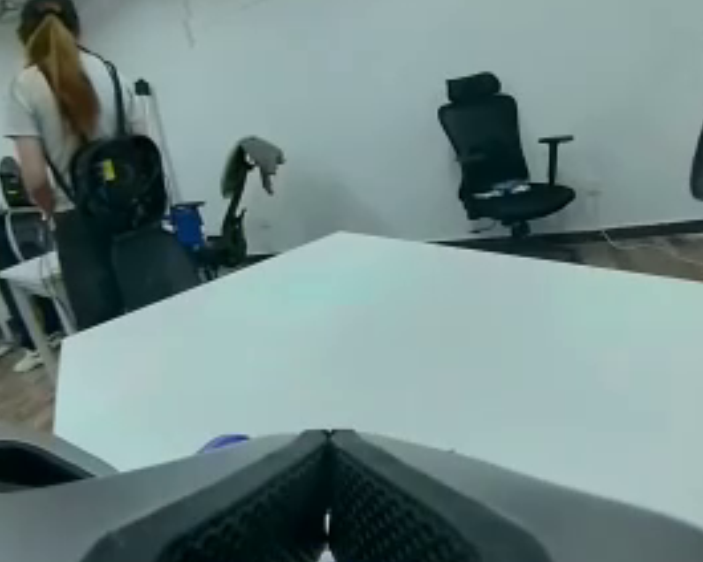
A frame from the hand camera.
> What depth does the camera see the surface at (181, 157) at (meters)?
The depth is 3.184 m.
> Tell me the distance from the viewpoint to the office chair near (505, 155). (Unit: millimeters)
About 2187 mm from the camera.
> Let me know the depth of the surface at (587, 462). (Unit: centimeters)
It's 23.7 cm away.
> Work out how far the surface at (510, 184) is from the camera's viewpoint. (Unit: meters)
2.218 m or so.
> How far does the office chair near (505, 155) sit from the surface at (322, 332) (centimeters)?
209.9 cm
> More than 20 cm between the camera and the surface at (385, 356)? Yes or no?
Yes.
